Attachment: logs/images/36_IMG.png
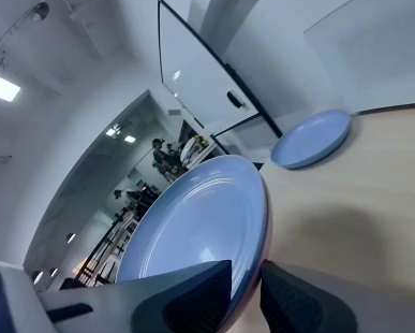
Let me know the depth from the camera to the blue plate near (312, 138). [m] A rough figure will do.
0.39 m
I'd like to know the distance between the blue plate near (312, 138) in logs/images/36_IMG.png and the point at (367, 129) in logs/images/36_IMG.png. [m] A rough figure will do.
0.16 m
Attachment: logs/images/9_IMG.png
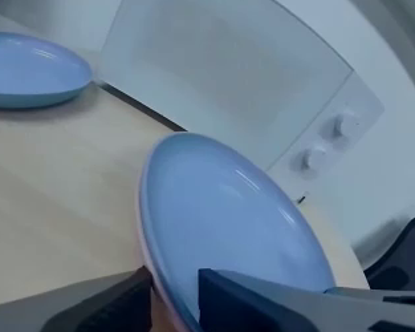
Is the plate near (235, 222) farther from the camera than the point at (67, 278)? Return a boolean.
true
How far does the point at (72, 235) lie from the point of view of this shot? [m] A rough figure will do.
0.13 m
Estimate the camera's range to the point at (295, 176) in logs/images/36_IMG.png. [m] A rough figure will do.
0.35 m
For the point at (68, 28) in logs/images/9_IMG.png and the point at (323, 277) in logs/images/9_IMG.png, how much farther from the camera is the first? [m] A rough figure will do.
0.40 m
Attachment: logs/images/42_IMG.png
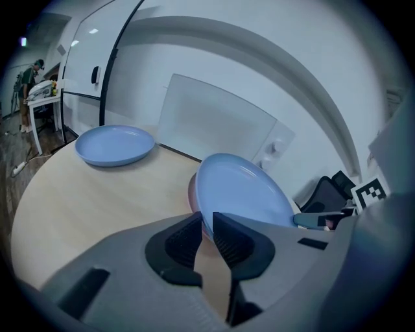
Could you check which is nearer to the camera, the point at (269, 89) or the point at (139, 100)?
the point at (269, 89)
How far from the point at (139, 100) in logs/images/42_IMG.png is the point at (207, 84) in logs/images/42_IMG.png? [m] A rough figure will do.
0.74 m
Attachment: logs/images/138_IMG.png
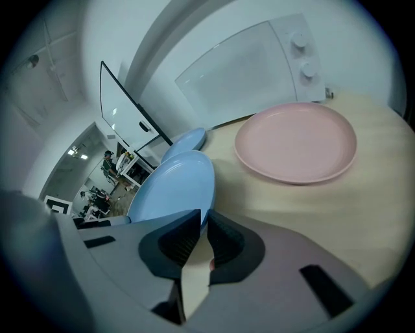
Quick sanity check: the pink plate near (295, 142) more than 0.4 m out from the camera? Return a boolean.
false
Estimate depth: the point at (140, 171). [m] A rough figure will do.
2.87 m
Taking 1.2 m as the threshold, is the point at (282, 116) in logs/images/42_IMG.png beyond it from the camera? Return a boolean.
false
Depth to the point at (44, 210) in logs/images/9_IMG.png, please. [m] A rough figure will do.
0.13 m
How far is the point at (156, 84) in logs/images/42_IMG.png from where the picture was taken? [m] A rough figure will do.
0.57 m
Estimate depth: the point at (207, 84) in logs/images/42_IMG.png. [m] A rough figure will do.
0.24 m
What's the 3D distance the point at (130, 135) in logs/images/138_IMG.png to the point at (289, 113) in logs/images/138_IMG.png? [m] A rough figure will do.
1.62 m
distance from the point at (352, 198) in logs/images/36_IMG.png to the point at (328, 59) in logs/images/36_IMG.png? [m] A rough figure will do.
0.32 m
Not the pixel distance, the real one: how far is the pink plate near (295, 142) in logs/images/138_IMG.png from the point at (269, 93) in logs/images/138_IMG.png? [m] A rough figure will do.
0.17 m
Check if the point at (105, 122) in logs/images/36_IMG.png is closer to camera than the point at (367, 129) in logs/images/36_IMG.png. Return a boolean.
false
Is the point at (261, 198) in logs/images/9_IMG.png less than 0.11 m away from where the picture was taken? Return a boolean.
false
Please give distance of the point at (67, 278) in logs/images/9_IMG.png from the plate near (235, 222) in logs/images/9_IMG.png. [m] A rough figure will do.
0.15 m
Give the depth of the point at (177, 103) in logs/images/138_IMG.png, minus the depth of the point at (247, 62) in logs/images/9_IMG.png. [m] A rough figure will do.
0.56 m
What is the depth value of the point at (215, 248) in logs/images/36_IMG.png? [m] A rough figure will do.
0.15 m
